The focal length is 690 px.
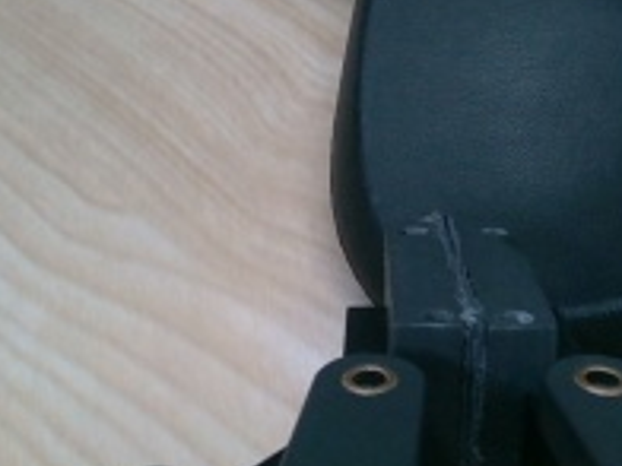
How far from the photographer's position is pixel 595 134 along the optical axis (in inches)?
4.43

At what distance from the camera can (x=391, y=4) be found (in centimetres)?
14.3

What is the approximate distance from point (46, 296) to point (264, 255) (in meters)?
0.052

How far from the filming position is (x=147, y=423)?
0.460 feet

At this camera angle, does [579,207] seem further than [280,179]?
No

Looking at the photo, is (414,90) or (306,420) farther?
(414,90)

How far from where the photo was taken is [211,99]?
0.591 feet

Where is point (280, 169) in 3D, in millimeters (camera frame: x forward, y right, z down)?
(162, -6, -15)

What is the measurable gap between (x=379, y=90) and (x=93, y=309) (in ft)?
0.262

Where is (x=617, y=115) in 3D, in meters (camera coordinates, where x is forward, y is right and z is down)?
(0.113, 0.053, -0.020)

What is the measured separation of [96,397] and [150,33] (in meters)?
0.105

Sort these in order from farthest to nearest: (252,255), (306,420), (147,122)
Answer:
(147,122)
(252,255)
(306,420)

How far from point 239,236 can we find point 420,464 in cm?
10.0

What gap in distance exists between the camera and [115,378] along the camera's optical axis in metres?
0.148

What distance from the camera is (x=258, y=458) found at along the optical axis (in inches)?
5.06

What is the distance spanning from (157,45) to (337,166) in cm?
9.2

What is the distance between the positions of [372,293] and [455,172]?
0.082ft

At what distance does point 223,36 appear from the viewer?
191 millimetres

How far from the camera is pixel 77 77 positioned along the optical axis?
200 mm

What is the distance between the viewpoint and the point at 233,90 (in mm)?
179

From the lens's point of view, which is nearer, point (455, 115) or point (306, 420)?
point (306, 420)

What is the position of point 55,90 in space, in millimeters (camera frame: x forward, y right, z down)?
(200, -70, -40)

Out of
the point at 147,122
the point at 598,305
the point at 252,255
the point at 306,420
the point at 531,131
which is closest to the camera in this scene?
the point at 306,420
